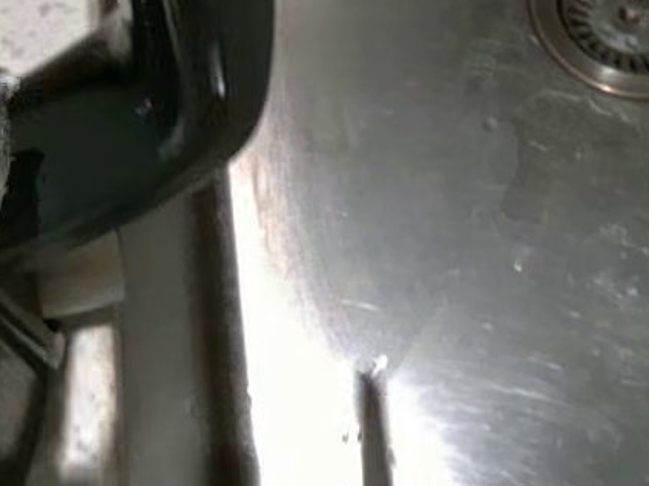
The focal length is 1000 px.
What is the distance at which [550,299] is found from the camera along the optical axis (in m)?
0.477

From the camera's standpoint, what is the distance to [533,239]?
1.592 feet

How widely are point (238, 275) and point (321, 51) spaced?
0.412 ft

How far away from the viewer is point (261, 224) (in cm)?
47.8

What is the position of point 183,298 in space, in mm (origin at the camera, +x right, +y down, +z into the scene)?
(-66, 25, 465)

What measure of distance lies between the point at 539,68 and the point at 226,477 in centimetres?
25.6

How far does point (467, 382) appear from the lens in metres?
0.464

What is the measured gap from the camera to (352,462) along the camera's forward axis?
451 millimetres

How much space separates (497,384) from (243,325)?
119 millimetres

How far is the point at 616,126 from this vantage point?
505 millimetres

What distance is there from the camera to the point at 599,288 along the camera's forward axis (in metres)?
0.480

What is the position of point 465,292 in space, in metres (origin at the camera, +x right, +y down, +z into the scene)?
(0.066, 0.022, 0.476)

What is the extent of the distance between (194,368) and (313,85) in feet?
0.505

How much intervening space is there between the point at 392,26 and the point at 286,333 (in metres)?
0.170

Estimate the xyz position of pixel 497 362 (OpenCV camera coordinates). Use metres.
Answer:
(0.079, 0.054, 0.467)

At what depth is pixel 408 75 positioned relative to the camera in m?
0.507

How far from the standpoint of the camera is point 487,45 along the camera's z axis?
51.4 centimetres

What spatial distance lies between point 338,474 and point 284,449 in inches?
1.02
